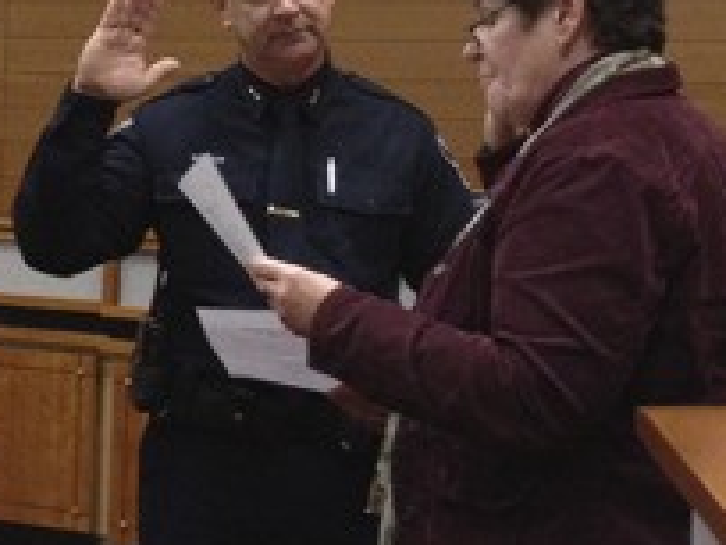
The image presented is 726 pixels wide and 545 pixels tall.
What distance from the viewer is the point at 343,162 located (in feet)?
8.30

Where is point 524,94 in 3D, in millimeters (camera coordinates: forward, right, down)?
(1869, 156, -173)

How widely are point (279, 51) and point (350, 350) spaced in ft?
2.68

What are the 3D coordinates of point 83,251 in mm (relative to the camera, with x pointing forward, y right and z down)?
(2587, -384, -29)

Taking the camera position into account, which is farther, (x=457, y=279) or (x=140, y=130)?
(x=140, y=130)

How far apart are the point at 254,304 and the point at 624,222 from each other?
0.87 meters

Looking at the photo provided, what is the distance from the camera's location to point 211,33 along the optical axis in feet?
22.5

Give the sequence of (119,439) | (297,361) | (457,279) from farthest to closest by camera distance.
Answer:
1. (119,439)
2. (297,361)
3. (457,279)

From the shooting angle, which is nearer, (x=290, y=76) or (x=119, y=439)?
(x=290, y=76)

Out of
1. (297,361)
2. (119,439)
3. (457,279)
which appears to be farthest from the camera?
(119,439)

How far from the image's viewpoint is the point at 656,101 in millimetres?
1809

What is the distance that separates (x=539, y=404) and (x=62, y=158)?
1.03 meters

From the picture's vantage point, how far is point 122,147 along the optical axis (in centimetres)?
260

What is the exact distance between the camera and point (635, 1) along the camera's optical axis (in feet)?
6.13

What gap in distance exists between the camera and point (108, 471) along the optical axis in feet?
16.1

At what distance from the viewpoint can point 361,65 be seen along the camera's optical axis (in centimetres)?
669

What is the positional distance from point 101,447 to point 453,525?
321cm

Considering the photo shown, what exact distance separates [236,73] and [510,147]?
25.6 inches

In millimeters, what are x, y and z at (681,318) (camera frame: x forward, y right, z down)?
(1784, 291, 42)

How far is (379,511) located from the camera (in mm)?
2298

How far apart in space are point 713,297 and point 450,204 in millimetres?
835

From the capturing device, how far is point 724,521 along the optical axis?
119cm

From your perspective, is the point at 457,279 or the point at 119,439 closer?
the point at 457,279
